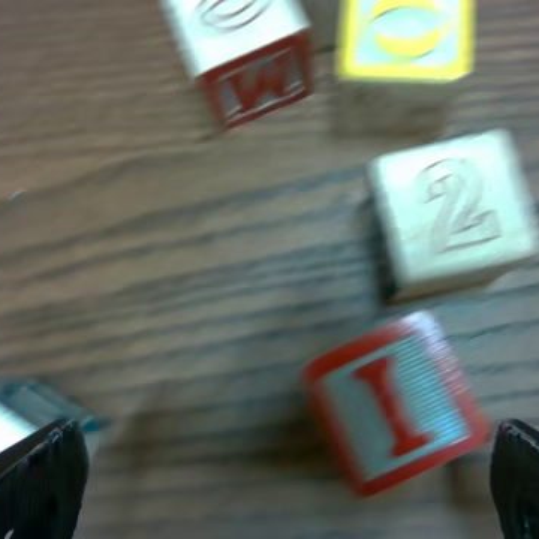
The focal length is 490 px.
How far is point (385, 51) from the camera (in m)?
0.116
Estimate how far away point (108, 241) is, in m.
0.148
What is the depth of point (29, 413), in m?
0.115
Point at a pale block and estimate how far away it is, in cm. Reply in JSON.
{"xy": [404, 47], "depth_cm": 11.6}
